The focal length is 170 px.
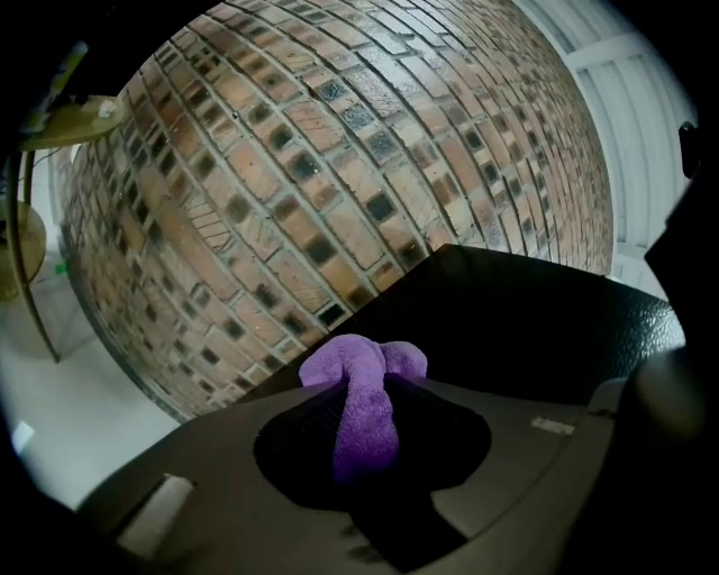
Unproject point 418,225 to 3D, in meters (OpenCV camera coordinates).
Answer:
(0.094, -0.111, 0.278)

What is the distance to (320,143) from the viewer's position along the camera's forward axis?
0.695 ft

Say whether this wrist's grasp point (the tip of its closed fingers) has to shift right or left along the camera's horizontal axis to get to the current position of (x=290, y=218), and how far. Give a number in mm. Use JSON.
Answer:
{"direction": "left", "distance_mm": 125}

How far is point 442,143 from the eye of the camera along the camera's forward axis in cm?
23.3

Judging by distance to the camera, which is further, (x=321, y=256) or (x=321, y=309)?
(x=321, y=309)

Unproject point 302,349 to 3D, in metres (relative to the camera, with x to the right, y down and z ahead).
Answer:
(-0.126, 0.125, 0.324)

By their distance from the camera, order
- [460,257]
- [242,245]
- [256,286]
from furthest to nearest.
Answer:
[256,286] → [242,245] → [460,257]

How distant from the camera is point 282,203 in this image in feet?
0.770

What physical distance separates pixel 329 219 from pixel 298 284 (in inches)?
4.79

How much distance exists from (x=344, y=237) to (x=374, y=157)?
0.140 m

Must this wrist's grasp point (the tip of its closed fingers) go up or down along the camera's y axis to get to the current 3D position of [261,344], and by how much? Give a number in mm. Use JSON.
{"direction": "down", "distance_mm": 61}

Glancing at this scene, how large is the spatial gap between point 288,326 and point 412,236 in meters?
0.283

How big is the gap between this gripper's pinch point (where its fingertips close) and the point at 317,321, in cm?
22.1

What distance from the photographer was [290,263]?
26.7cm

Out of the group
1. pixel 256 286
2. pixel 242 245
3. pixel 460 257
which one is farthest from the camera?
pixel 256 286

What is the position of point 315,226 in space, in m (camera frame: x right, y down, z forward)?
(-0.078, -0.099, 0.254)

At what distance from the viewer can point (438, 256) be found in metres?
0.256

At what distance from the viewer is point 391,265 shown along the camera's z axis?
295 millimetres

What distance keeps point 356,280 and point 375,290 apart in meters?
0.040

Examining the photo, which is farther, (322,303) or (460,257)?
(322,303)

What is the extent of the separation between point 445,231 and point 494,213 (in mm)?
137

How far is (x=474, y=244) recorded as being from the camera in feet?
1.002

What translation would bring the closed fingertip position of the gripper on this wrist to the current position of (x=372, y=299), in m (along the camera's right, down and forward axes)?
(0.007, -0.034, 0.198)

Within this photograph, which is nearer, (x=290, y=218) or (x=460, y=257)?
(x=460, y=257)

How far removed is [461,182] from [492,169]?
3.88 inches

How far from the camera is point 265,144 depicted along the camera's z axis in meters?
0.197

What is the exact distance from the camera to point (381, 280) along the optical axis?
300mm
